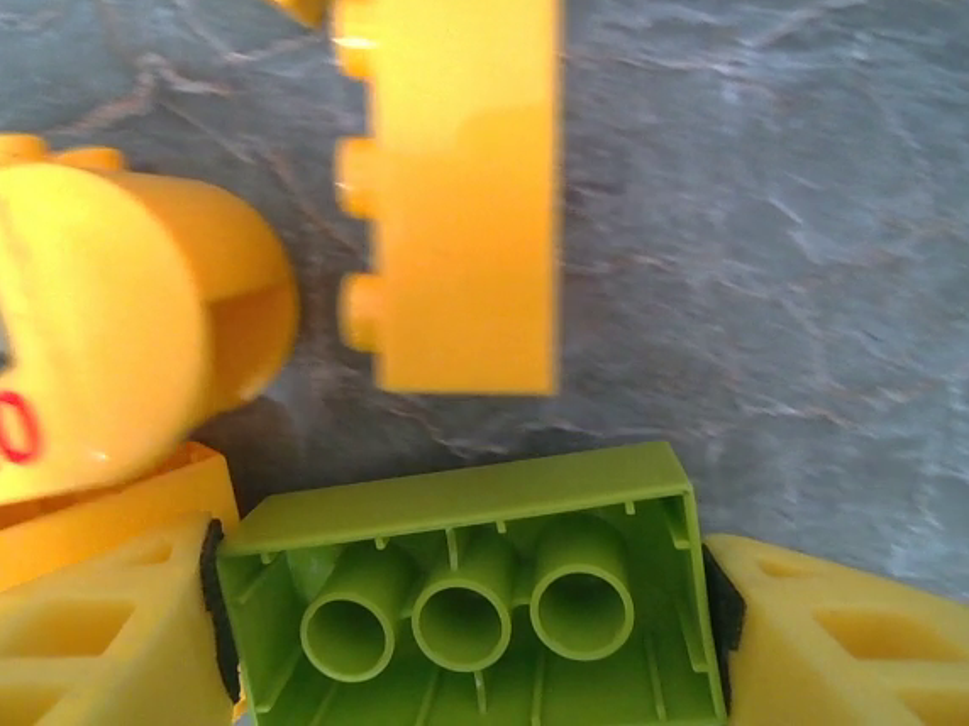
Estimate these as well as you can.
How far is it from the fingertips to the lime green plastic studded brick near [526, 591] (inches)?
0.3 inches
